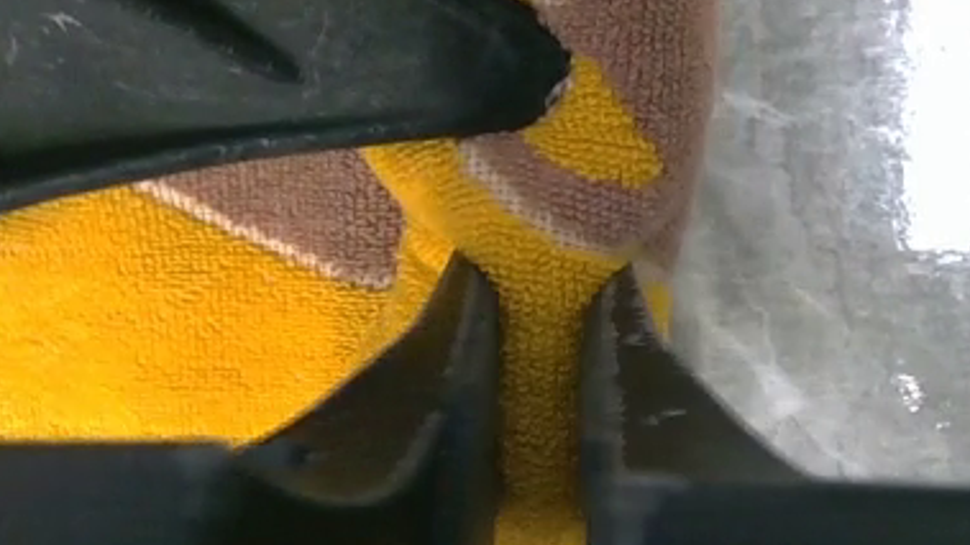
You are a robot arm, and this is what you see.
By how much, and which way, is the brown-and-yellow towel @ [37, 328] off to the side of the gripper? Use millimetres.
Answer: About 97 mm left, I think.
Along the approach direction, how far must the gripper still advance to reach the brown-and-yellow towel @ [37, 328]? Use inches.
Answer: 0.3 in in the pointing direction.
